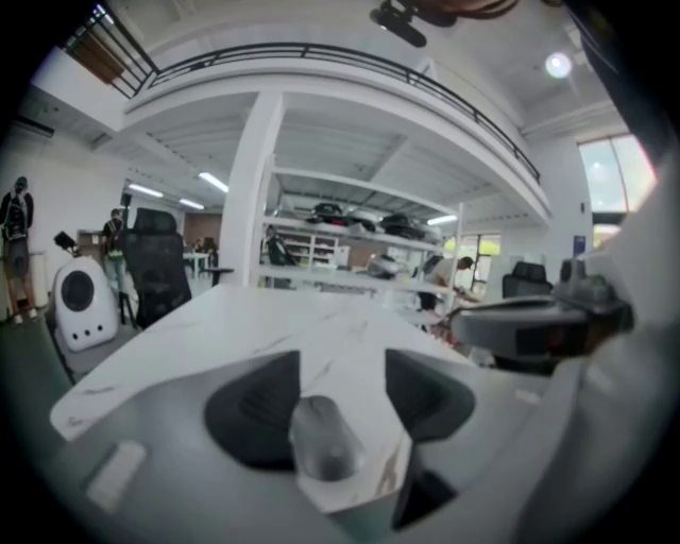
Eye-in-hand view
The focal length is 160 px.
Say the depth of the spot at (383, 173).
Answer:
235 centimeters
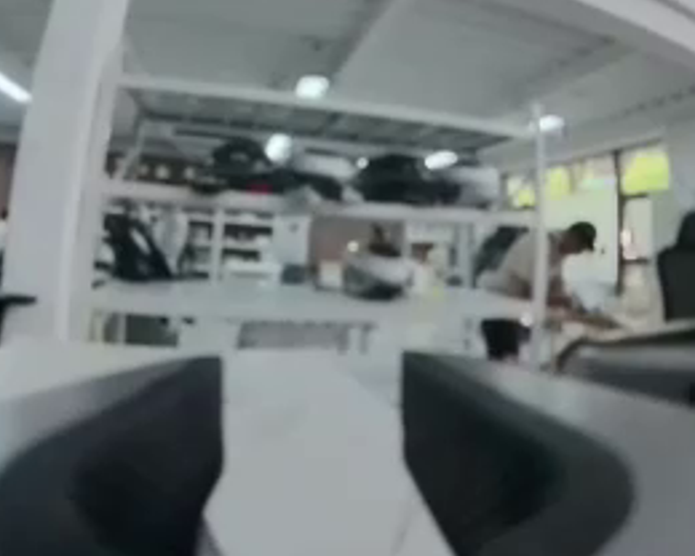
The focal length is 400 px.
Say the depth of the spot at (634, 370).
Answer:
13 centimeters
